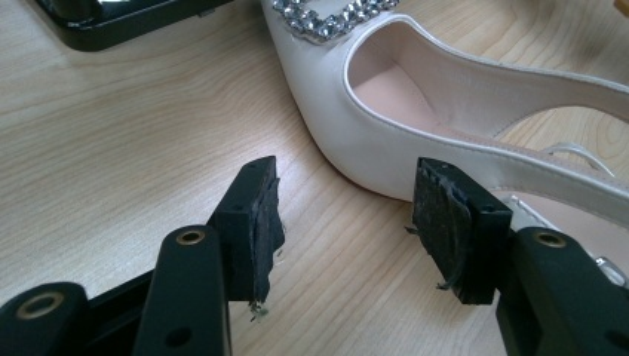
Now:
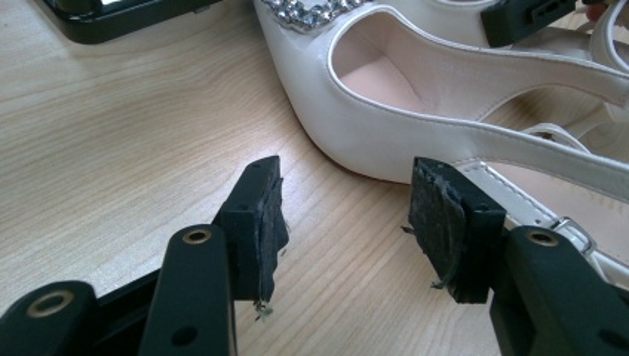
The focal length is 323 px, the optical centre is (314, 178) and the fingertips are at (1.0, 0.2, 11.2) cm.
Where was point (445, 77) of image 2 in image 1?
[462, 90]
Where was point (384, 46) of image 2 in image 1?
[398, 55]
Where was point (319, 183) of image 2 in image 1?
[332, 200]
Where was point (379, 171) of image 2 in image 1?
[394, 191]
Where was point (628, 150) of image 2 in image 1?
out of view
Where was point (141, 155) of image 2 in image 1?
[147, 172]
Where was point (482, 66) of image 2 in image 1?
[503, 81]
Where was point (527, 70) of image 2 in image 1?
[551, 88]
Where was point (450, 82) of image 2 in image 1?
[467, 95]
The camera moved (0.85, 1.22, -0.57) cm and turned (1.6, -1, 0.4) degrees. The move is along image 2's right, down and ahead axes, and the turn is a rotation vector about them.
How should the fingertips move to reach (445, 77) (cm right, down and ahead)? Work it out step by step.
Match in image 1: (462, 90)
Lens distortion: small
Without the rotation = (462, 90) rotated by (-1.6, 1, -0.4) degrees = (467, 98)
Disparity in x = 467 - 445 = 22 px
Pixels from centre = 467 - 314 = 153 px
Depth = (focal length * move right - pixels from centre * move ahead) / disparity = (323 * 0.85 - 153 * (-0.57)) / 22 = (274.55 - (-87.21)) / 22 = 361.76 / 22 = 16.4 cm
Right of the camera = (x - centre x) * depth / focal length = (445 - 314) * 16.4 / 323 = 6.7 cm
Down from the camera = (y - centre y) * depth / focal length = (77 - 178) * 16.4 / 323 = -5.1 cm
From the fingertips = (right, down, depth) - fingertips = (6.7, -5.1, 16.4) - (1.0, 0.2, 11.2) = (5.7, -5.3, 5.2) cm
Is that point where the fingertips would close? no
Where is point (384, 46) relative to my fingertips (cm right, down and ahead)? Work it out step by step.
Match in image 1: (398, 55)
Lens distortion: small
Without the rotation = (398, 55) rotated by (-1.6, 1, -0.4) degrees = (402, 64)
Disparity in x = 402 - 384 = 18 px
Pixels from centre = 402 - 314 = 88 px
Depth = (focal length * move right - pixels from centre * move ahead) / disparity = (323 * 0.85 - 88 * (-0.57)) / 18 = (274.55 - (-50.16)) / 18 = 324.71 / 18 = 18.0 cm
Right of the camera = (x - centre x) * depth / focal length = (384 - 314) * 18.0 / 323 = 3.9 cm
Down from the camera = (y - centre y) * depth / focal length = (46 - 178) * 18.0 / 323 = -7.4 cm
From the fingertips = (right, down, depth) - fingertips = (3.9, -7.4, 18.0) - (1.0, 0.2, 11.2) = (2.9, -7.6, 6.8) cm
Is that point where the fingertips would close? no
